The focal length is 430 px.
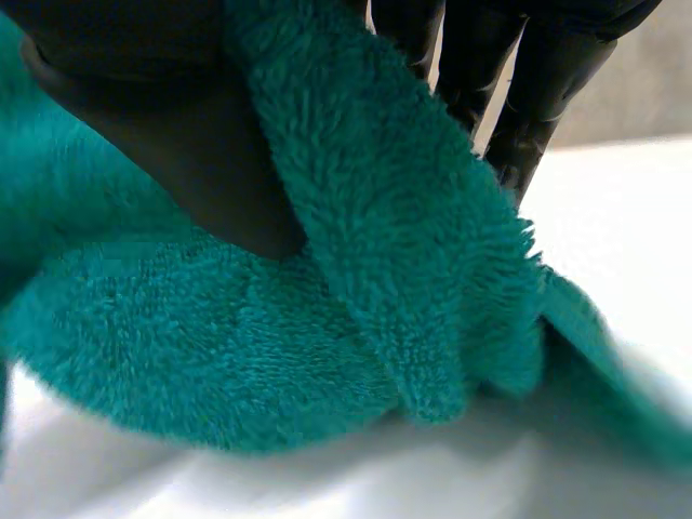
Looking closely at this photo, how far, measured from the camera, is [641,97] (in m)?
0.527

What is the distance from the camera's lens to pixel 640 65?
20.26 inches

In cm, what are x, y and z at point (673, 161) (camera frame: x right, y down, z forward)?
(34.4, -9.8, 43.8)

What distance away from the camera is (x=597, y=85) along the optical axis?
54.8 cm

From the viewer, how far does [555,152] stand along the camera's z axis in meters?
0.586

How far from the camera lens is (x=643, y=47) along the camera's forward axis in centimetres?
50.6

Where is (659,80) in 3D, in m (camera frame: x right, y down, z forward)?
(0.384, -0.213, 0.511)

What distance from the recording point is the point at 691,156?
0.441 m

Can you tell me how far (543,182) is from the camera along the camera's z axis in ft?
1.540

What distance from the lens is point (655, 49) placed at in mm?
501

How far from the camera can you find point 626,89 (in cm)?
53.2
